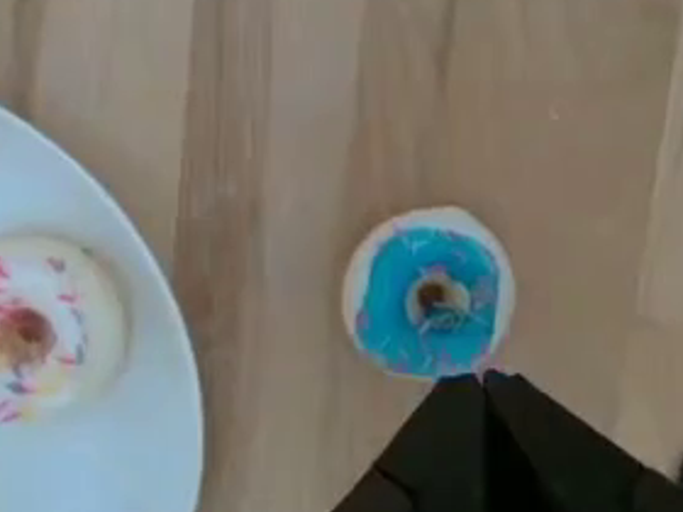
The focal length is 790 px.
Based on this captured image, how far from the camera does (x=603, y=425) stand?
0.806 feet

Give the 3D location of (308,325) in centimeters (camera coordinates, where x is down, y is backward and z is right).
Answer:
(2.0, -23.5, -0.9)

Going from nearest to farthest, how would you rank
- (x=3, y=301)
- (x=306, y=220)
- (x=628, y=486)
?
(x=628, y=486) → (x=3, y=301) → (x=306, y=220)

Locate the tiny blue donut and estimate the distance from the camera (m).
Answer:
(435, 291), 0.218 m

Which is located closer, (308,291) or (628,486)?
(628,486)

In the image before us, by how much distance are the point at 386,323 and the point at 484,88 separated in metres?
0.075

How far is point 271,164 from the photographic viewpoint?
22.9 cm

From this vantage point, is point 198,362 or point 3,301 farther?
point 198,362

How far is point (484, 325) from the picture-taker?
218mm

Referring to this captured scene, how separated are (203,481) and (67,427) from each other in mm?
43

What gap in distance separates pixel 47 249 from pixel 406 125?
0.104 metres

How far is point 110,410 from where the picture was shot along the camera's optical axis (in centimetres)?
21.9

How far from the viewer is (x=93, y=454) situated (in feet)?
0.722

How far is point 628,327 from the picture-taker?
9.57 inches

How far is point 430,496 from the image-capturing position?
6.9 centimetres

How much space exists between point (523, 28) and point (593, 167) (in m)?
0.047

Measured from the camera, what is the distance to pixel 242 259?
0.231m

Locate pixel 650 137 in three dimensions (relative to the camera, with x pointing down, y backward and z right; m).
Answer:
(-0.036, -0.237, 0.095)
